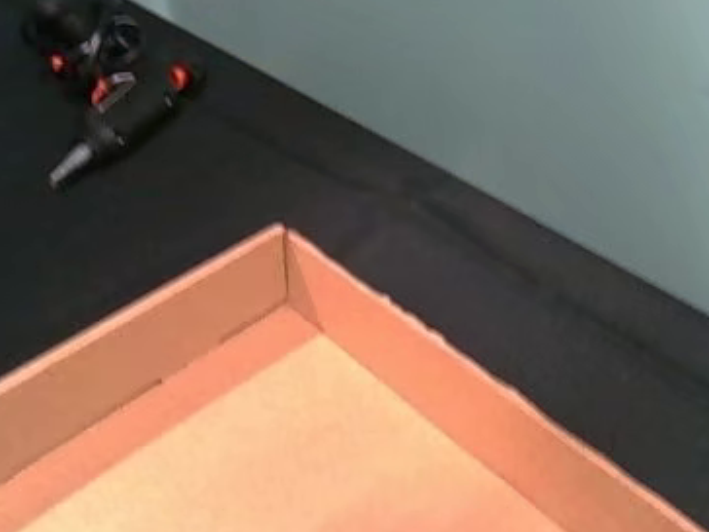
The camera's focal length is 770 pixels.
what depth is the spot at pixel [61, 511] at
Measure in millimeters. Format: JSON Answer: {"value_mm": 251}
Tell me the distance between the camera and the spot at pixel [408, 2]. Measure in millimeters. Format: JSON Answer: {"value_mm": 736}
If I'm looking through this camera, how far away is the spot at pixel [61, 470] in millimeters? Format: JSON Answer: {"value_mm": 262}
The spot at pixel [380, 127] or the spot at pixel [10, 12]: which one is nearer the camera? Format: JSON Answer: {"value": "spot at pixel [10, 12]"}
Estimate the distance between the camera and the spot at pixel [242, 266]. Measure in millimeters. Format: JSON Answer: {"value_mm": 296}
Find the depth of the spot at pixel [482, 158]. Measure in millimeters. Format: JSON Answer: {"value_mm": 764}
